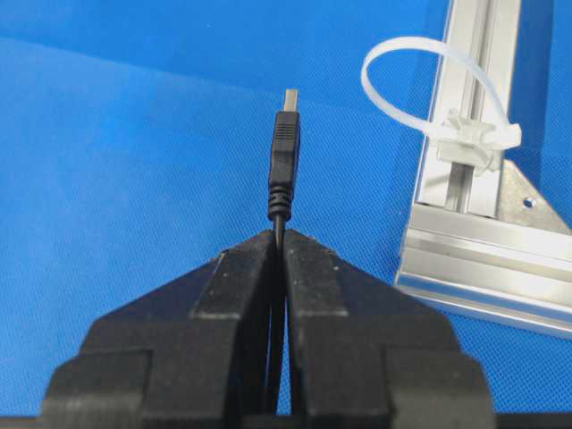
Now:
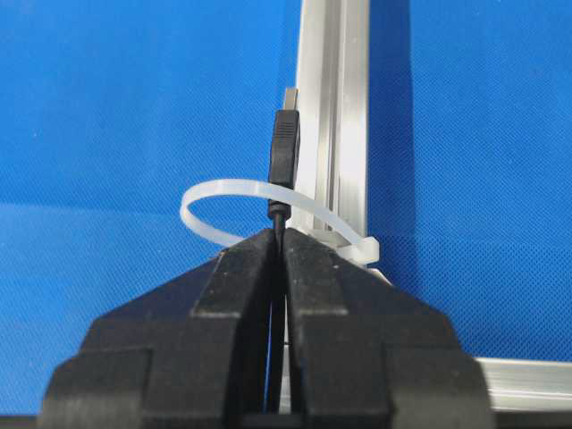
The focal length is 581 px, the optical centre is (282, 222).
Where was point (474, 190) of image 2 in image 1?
out of view
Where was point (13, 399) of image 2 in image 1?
[174, 229]
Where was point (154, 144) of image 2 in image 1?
[311, 44]
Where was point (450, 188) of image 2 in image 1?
out of view
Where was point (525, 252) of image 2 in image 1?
out of view
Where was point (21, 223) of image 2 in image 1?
[190, 93]
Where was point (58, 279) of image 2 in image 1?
[219, 141]
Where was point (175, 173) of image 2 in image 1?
[328, 70]
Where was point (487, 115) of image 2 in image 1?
out of view
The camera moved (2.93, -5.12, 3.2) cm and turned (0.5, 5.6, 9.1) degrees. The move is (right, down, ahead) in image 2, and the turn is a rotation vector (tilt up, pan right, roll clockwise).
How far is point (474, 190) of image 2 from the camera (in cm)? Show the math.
Same point in image 1: out of view, so can't triangulate
Depth by eye ≈ 24.1 cm
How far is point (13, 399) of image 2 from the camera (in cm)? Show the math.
Same point in image 1: (174, 229)
Lens distortion: small
Without the rotation = (174, 229) rotated by (-0.5, -5.6, -9.1) degrees = (117, 256)
Disparity in y = 256 - 399 = -143 px
Pixels from centre = 256 - 222 = 34 px
Depth = (focal length × move down - pixels from centre × move ahead) / disparity = (581 × (-5.12) - 34 × 3.2) / (-143) = (-2974.72 - 108.8) / (-143) = -3083.52 / (-143) = 21.6 cm
